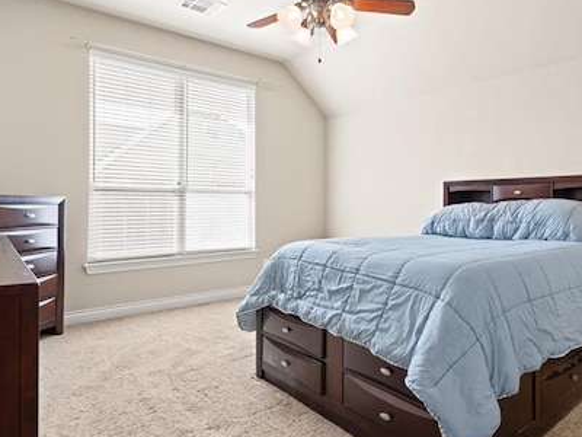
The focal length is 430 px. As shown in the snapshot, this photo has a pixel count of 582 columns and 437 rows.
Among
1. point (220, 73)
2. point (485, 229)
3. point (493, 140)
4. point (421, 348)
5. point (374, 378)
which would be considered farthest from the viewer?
point (220, 73)

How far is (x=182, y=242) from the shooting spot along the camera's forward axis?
4661 millimetres

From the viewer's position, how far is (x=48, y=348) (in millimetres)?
3411

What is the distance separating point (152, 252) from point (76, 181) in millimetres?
925

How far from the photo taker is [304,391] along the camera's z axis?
7.55 ft

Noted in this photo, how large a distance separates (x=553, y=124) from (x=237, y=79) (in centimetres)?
324

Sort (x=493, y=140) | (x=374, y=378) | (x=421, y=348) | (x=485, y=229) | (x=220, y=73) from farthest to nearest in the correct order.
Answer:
(x=220, y=73) → (x=493, y=140) → (x=485, y=229) → (x=374, y=378) → (x=421, y=348)

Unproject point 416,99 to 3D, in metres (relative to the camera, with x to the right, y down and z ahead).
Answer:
(1.34, -1.25, 4.44)

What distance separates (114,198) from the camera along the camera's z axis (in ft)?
14.1

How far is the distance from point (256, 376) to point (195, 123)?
114 inches

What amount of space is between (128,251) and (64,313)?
74 cm

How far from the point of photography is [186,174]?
4658 millimetres

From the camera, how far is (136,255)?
14.4 ft

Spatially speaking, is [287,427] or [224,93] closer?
[287,427]

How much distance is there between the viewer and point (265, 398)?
2.42m

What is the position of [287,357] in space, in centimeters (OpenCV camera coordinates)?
(-1, 77, 242)

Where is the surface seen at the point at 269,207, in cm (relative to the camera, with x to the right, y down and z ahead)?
(-23, -13, 522)

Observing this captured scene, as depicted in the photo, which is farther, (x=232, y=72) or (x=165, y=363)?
(x=232, y=72)

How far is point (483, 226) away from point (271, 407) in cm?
191

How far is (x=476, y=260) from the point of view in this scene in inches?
69.3

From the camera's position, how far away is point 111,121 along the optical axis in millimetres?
4254

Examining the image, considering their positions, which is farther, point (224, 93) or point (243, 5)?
point (224, 93)

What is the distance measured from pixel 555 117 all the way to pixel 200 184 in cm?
345
